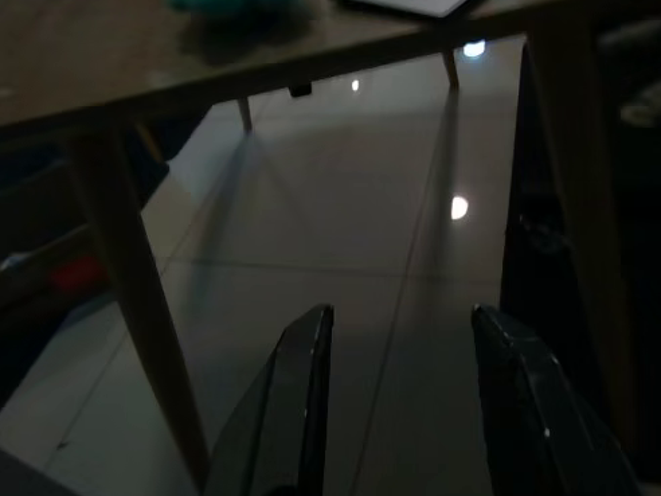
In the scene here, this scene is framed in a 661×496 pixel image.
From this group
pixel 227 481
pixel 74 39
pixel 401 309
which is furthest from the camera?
pixel 401 309

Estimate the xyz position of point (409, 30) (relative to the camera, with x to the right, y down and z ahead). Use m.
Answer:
(0.044, -0.122, 0.303)

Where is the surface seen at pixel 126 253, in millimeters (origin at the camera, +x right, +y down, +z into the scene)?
(-212, 6, 578)

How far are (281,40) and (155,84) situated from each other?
0.269 ft

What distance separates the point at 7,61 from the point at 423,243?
93.7 centimetres

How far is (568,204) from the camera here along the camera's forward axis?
1.830 ft

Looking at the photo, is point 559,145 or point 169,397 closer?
point 559,145

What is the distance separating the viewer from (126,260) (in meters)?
0.582

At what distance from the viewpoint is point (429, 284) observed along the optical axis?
1.146 m

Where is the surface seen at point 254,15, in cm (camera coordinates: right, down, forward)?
(-4.9, -15.1, 35.7)

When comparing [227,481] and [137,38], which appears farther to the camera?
[137,38]

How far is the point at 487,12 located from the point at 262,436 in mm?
282

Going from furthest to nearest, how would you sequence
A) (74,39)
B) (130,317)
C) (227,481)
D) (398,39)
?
(130,317) > (74,39) > (398,39) > (227,481)

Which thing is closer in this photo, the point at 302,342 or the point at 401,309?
the point at 302,342

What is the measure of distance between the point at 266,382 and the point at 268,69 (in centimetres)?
27.2

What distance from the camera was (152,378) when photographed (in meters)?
0.681

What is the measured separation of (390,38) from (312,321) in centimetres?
25.0

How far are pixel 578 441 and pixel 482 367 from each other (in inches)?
1.13

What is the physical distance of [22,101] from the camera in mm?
371

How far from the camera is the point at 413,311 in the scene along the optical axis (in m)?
1.106

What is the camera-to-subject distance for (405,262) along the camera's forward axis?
3.959 ft

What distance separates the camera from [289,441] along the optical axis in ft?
0.233

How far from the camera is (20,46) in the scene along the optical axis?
444mm
